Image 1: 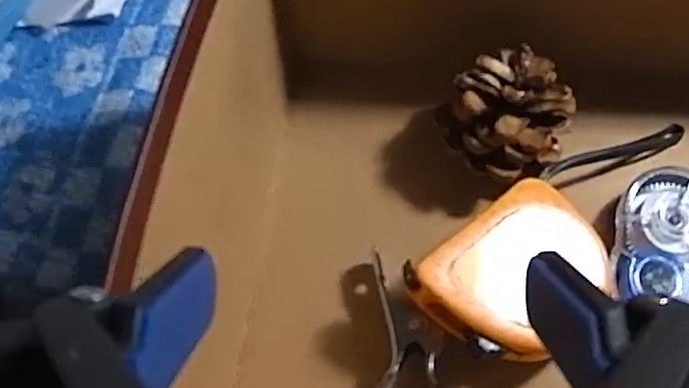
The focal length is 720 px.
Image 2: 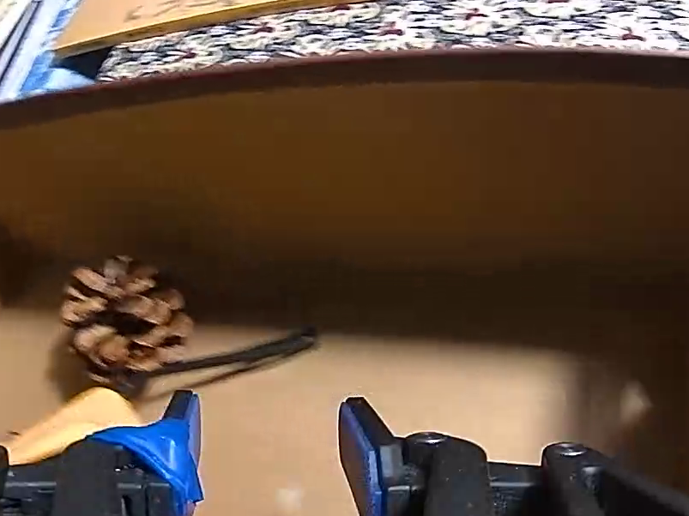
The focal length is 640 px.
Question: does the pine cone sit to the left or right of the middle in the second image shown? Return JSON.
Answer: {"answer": "left"}

